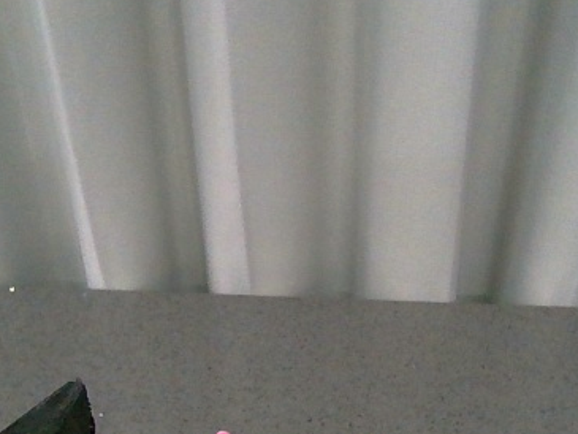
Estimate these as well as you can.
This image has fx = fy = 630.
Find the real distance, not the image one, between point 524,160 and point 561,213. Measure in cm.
Around 6.0 cm, point to point.
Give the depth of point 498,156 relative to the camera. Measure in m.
It's about 0.611 m away.
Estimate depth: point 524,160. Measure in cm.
The depth is 60.7 cm.
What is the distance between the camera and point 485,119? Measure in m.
Close to 0.582 m.
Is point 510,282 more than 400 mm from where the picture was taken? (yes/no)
yes
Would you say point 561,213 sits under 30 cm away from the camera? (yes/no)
no
